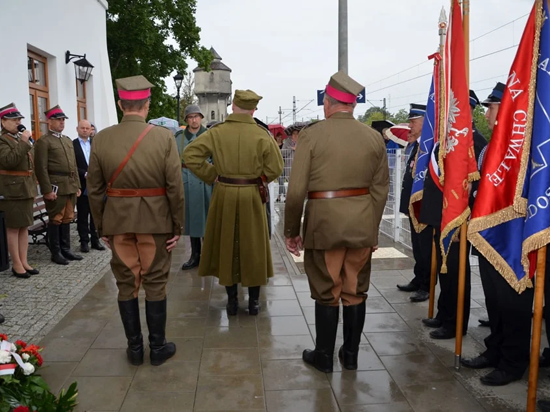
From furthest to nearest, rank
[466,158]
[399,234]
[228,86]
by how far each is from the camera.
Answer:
[228,86], [399,234], [466,158]

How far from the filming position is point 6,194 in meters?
5.91

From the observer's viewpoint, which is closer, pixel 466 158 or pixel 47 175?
pixel 466 158

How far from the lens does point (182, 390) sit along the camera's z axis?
3386mm

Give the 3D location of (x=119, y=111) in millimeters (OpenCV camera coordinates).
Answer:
(-6757, -4133, 21486)

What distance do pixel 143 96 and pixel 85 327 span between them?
223 centimetres

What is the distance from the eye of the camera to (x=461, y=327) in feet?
12.0

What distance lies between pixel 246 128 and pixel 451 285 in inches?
90.1

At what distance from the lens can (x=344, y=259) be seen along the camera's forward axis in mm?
3608

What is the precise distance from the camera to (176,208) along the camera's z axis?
3771 mm

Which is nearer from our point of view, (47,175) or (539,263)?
(539,263)

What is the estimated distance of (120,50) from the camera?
20.2m

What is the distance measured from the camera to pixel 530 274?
128 inches

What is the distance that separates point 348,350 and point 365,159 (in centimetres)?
142

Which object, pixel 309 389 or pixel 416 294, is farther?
pixel 416 294

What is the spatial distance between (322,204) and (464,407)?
1577 millimetres

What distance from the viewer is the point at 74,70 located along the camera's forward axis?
430 inches

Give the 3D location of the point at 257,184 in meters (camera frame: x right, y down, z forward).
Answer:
(-0.17, -0.20, 4.75)

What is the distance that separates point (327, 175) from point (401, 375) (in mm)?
1545

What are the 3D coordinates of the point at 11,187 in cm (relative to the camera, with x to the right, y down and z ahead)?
(-317, -22, 592)

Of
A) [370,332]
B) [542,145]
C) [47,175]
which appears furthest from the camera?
[47,175]

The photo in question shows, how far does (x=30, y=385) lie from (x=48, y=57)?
8697 mm

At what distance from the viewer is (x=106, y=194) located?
12.4 feet
